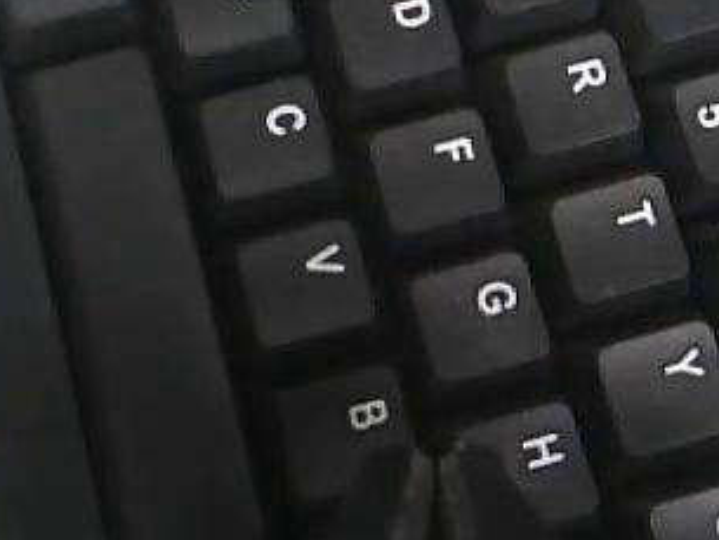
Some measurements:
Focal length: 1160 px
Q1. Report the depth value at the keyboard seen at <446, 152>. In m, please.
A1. ~0.141 m

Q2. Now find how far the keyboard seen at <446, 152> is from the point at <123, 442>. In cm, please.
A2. ~5.1 cm

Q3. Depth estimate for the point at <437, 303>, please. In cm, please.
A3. ~13.7 cm

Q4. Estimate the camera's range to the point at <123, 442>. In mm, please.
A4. ~137 mm

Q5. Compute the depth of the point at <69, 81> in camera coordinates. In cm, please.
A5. ~14.6 cm

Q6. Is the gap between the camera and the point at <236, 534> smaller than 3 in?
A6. no

